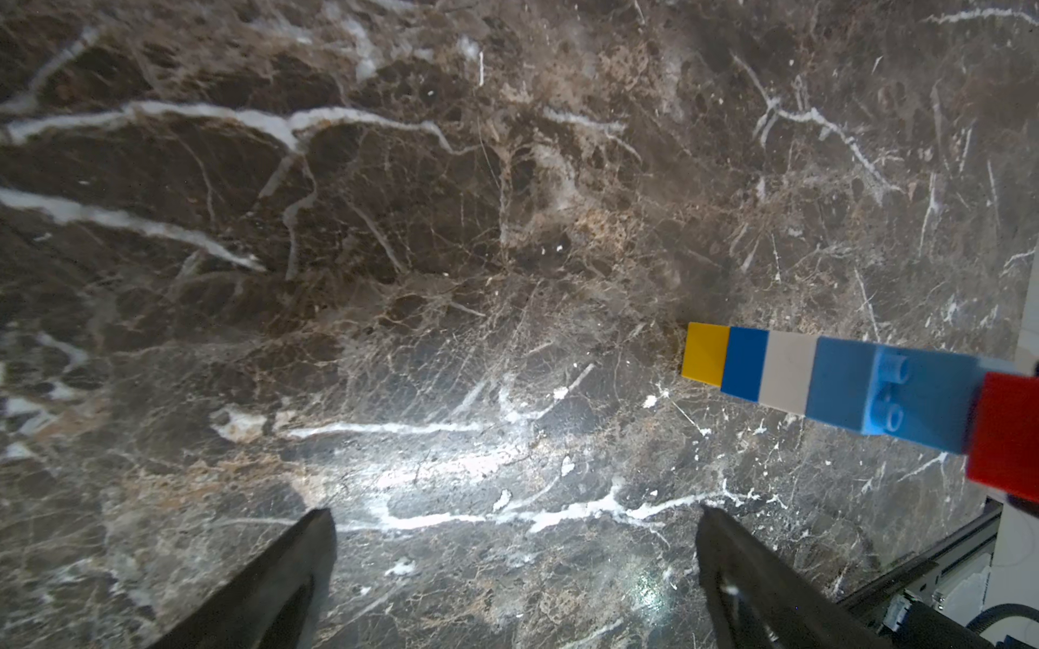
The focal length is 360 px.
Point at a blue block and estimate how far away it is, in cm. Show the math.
Location: (748, 341)
Opposite edges: (739, 396), (750, 328)
Apparent size = √((750 - 739)² + (396 - 328)²) = 69 px
True size ≈ 3.1 cm
Depth = focal length × true size / apparent size = 360 × 3.1 / 69 = 16.2 cm
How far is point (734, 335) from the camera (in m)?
0.180
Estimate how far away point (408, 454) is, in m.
0.162
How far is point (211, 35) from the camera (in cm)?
11.9
